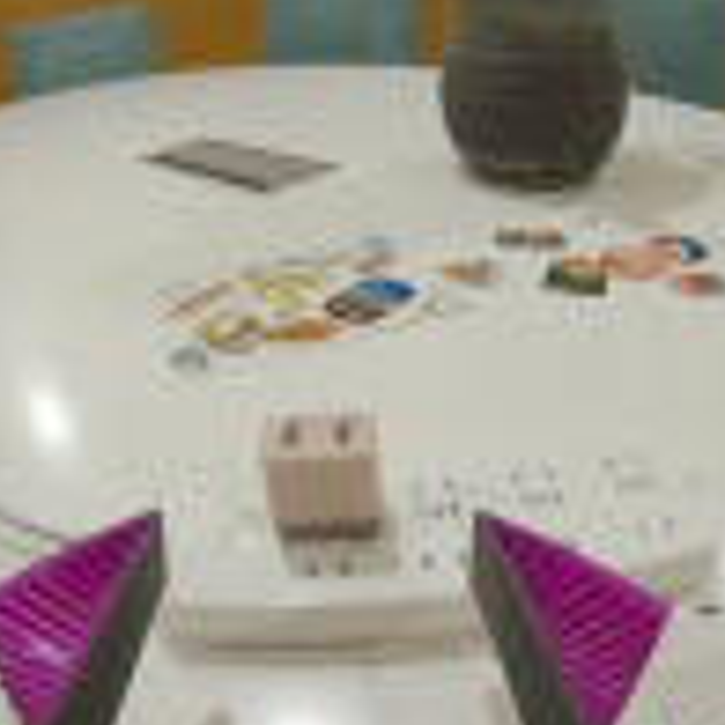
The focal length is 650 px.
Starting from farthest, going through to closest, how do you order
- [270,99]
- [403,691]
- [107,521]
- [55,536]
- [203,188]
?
[270,99], [203,188], [107,521], [55,536], [403,691]

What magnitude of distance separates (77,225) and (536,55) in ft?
1.635

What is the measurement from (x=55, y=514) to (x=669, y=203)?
58.5 cm

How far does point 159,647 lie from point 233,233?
0.423 m

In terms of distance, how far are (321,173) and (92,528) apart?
528mm

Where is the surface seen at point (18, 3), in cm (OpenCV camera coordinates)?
(-174.3, -177.2, 256.6)

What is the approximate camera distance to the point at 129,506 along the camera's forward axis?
0.973 feet

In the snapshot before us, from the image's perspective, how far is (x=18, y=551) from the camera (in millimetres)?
270

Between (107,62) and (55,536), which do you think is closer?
(55,536)

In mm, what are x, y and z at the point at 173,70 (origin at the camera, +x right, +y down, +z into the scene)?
(-982, -1510, 3036)

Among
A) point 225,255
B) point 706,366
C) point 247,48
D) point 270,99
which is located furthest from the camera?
point 247,48

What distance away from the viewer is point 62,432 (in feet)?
1.133

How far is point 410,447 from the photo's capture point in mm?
327

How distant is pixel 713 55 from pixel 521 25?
0.976 meters

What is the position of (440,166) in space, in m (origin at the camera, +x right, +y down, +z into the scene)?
(0.090, -0.220, 0.709)

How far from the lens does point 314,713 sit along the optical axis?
0.206m

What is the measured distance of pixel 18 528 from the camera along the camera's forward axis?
26.2 cm

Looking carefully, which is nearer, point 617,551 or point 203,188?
point 617,551

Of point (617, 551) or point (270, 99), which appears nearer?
point (617, 551)

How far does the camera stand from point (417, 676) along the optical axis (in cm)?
21.7

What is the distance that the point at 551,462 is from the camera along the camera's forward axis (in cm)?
26.5

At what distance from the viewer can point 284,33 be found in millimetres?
1685

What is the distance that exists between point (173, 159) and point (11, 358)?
0.482 m
